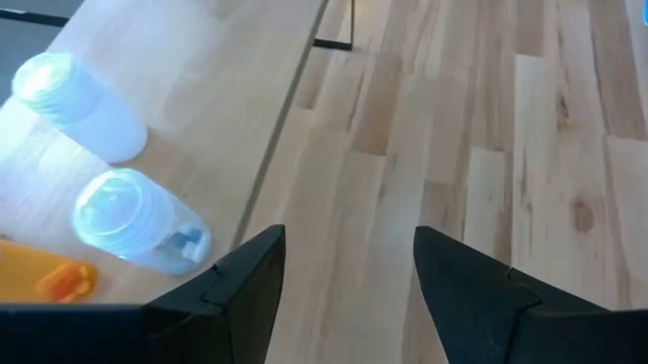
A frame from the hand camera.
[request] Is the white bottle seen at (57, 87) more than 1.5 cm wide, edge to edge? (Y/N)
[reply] Y
